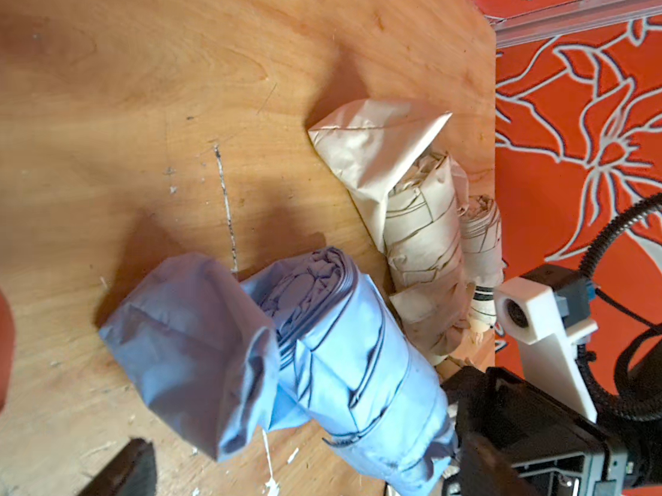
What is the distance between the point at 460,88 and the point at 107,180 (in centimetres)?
44.6

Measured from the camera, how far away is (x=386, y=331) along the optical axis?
204mm

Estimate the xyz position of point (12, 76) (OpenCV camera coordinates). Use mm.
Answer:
(-96, -48, 113)

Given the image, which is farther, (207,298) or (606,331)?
(606,331)

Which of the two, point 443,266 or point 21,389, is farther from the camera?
point 443,266

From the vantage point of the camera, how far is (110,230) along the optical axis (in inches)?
5.55

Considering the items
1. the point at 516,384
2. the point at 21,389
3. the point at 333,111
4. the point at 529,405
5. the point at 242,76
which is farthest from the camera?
the point at 516,384

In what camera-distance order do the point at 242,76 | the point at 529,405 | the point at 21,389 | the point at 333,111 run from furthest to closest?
the point at 529,405 > the point at 333,111 > the point at 242,76 > the point at 21,389

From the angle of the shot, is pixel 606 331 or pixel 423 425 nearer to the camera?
pixel 423 425

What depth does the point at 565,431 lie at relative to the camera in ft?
0.894

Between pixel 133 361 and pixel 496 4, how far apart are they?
2.222 feet

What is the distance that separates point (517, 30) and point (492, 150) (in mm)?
208

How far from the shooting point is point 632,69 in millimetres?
614

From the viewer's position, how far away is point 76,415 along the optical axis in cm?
13.5

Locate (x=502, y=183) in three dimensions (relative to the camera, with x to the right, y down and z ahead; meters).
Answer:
(0.301, -0.108, 0.731)

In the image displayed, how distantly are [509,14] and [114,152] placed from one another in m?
0.693

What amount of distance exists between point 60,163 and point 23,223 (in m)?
0.021

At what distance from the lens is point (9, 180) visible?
0.114 meters

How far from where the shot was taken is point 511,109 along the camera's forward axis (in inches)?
27.76

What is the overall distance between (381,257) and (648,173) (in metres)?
0.530

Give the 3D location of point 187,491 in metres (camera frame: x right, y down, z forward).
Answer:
(-0.063, 0.099, 0.177)

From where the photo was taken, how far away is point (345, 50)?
0.879 feet

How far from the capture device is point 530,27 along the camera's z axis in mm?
657
